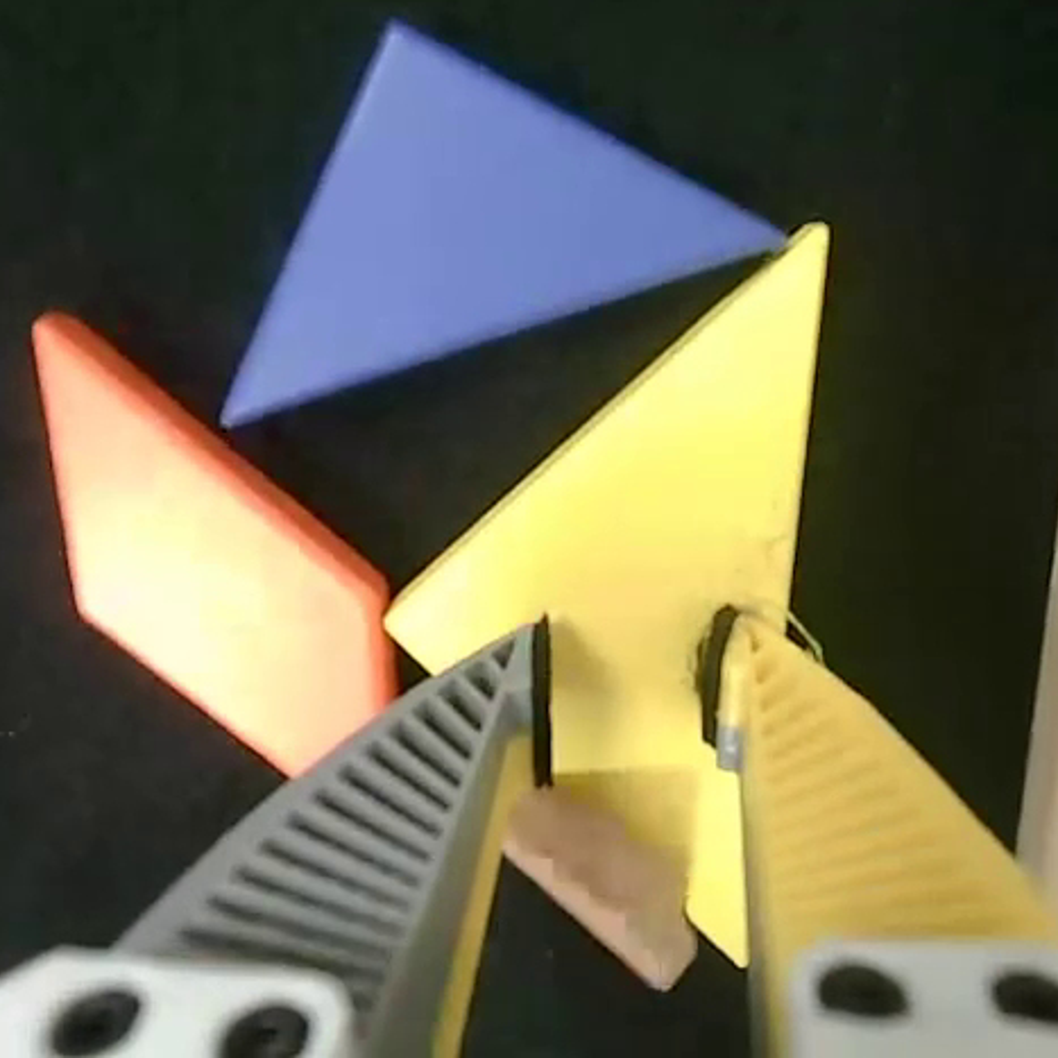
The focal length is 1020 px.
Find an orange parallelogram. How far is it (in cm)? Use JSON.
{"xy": [220, 583], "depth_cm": 12.0}
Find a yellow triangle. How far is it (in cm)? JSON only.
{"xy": [653, 524], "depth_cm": 12.5}
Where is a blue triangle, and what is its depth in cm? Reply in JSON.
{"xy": [476, 218], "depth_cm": 11.1}
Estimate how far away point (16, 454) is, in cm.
12.6
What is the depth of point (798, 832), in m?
0.092
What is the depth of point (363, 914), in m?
0.083
